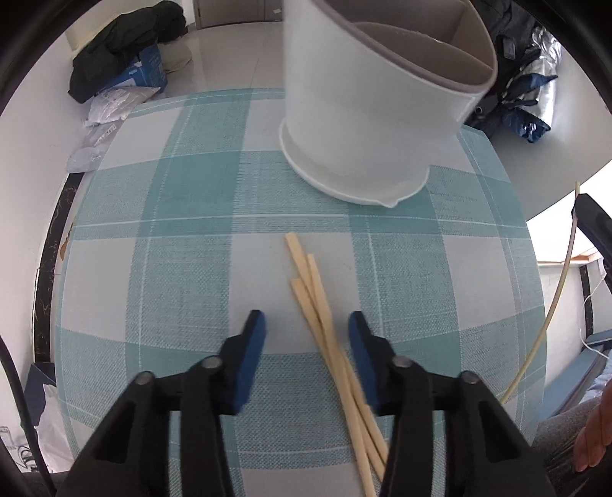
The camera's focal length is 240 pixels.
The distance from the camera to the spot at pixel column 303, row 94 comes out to 94 mm.
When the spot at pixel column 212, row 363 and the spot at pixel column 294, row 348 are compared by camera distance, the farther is the spot at pixel column 294, row 348.
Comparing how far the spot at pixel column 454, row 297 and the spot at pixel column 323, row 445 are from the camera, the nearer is the spot at pixel column 323, row 445.
